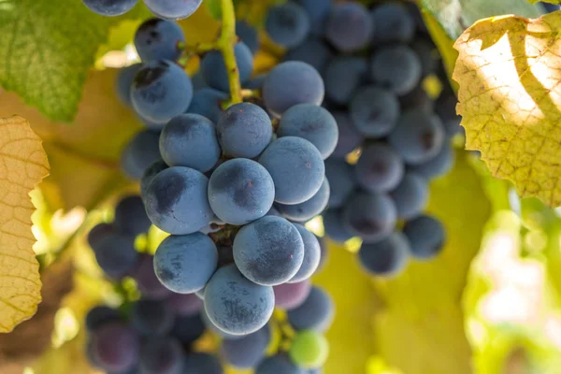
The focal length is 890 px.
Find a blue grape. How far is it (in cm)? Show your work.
Position in the image: (268, 251)
Endpoints: (234, 256), (303, 245)
Apparent span = sqrt((303 - 234)^2 + (256 - 245)^2) = 70 px
Real span: about 1.6 cm
Distance from the camera = focal length * real span / apparent span = 890 * 1.6 / 70 = 20.3 cm
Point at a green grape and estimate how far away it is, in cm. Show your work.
Position in the image: (309, 349)
Endpoints: (290, 350), (328, 349)
Apparent span = sqrt((328 - 290)^2 + (350 - 349)^2) = 38 px
Real span: about 1.3 cm
Distance from the camera = focal length * real span / apparent span = 890 * 1.3 / 38 = 30.4 cm
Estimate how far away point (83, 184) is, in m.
0.33
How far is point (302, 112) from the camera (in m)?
0.23
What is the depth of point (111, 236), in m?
0.30
